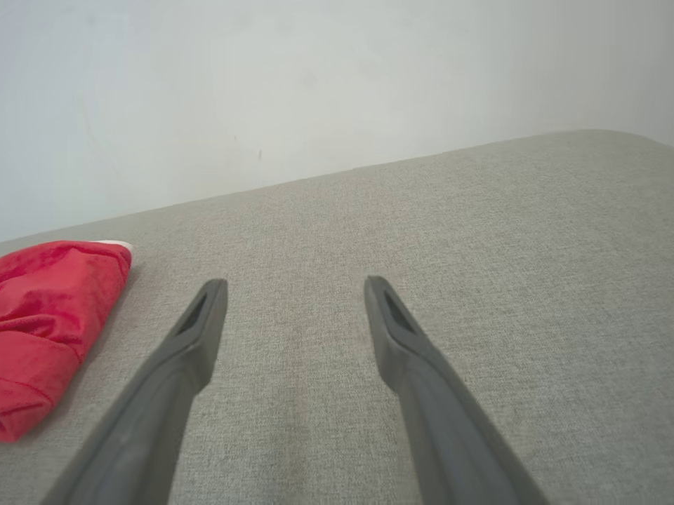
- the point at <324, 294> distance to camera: 9.3 inches
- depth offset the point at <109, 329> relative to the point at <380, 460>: 3.6 inches
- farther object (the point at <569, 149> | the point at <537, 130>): the point at <537, 130>
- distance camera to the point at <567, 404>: 6.2 inches
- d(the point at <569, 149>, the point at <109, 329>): 18.5 inches
